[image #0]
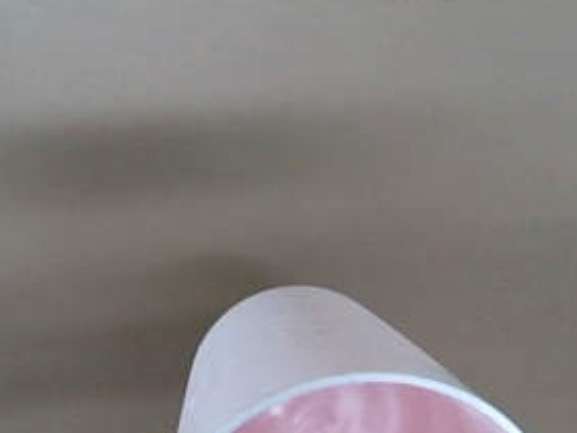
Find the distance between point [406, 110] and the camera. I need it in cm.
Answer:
32.0 cm.
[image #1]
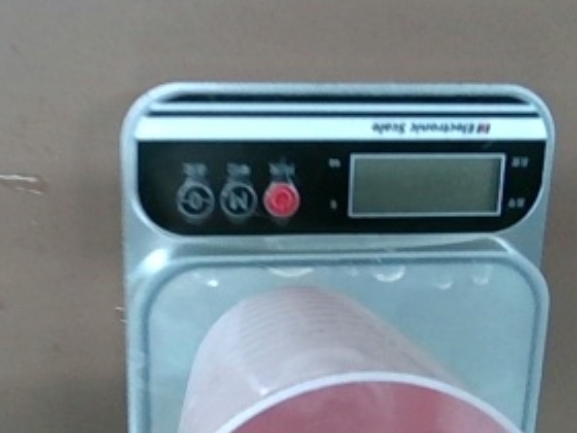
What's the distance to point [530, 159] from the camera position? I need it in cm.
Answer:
28.6 cm.
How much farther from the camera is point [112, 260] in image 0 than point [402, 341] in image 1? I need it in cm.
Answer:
8.8 cm.
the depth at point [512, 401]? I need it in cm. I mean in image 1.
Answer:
29.4 cm.
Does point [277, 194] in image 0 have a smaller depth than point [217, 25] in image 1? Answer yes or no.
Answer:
No.
